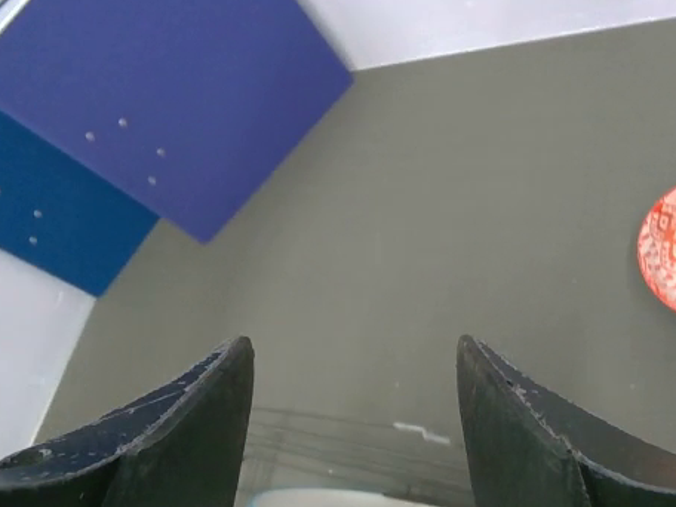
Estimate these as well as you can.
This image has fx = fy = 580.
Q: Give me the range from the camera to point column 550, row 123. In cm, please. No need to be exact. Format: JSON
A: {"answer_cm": 56}
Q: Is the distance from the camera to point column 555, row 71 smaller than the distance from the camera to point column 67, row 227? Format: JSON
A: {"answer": true}
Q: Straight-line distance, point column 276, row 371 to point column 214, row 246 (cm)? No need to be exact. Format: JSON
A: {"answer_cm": 21}
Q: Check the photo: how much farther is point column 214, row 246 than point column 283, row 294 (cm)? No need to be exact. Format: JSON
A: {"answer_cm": 10}
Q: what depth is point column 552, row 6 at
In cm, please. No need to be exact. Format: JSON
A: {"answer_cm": 58}
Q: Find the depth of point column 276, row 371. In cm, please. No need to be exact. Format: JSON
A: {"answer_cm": 60}
